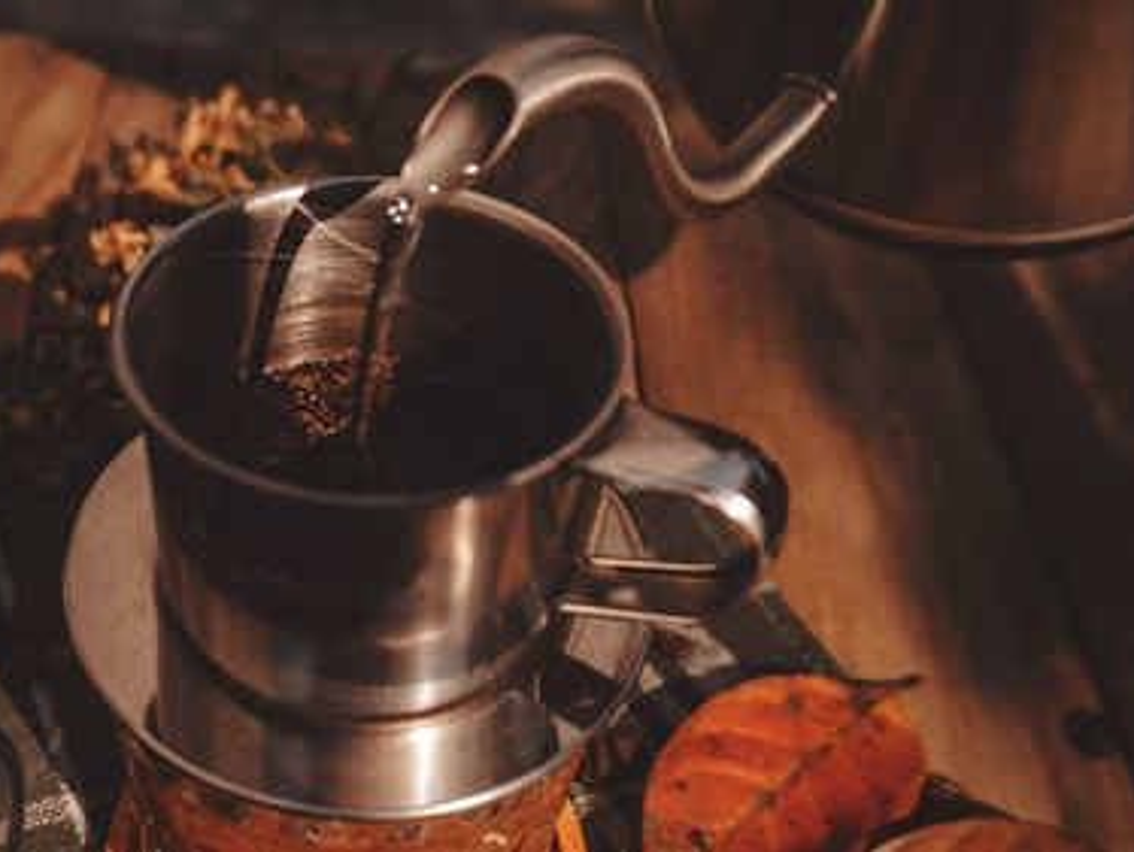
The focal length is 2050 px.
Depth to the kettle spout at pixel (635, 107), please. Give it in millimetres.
~300 mm
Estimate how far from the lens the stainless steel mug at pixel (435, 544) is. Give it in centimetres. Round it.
~26 cm
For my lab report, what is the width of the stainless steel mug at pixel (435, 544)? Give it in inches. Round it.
~4 in
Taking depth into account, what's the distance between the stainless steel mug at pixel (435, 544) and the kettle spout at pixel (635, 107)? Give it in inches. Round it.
~3 in
